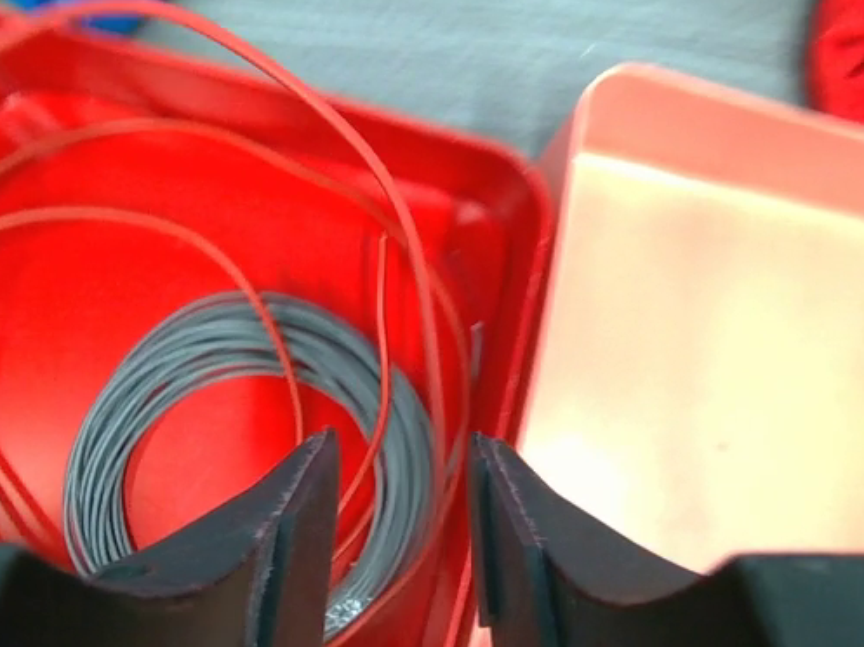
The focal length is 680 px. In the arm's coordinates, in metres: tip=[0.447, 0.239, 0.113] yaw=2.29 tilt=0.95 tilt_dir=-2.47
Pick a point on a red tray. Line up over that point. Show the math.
Red tray: at (54, 298)
Spot straight below the gripper: (393, 447)
Offset right in the image ≈ -0.114 m
Offset up in the image ≈ 0.049 m
Image right, in the arm's axes = (cos(yaw), sin(yaw)) = (cos(2.29), sin(2.29)) = (-0.659, 0.752)
Image up, in the arm's axes = (-sin(yaw), cos(yaw)) = (-0.752, -0.659)
Move = offset right × image right + offset up × image up = -0.114 × (-0.659, 0.752) + 0.049 × (-0.752, -0.659) = (0.038, -0.118) m
Goal = tip + move = (0.447, 0.239) + (0.038, -0.118) = (0.485, 0.121) m
Distance to move = √(0.038² + (-0.118)²) = 0.124 m
Lined up before moving (within 0.02 m)? 0.124 ≥ 0.02, so no
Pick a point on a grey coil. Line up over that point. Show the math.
Grey coil: at (212, 341)
Spot straight below the gripper: (393, 447)
Offset right in the image ≈ -0.060 m
Offset up in the image ≈ 0.035 m
Image right, in the arm's axes = (cos(yaw), sin(yaw)) = (cos(2.29), sin(2.29)) = (-0.659, 0.752)
Image up, in the arm's axes = (-sin(yaw), cos(yaw)) = (-0.752, -0.659)
Move = offset right × image right + offset up × image up = -0.060 × (-0.659, 0.752) + 0.035 × (-0.752, -0.659) = (0.013, -0.068) m
Goal = tip + move = (0.447, 0.239) + (0.013, -0.068) = (0.460, 0.171) m
Distance to move = √(0.013² + (-0.068)²) = 0.069 m
Lined up before moving (within 0.02 m)? 0.069 ≥ 0.02, so no
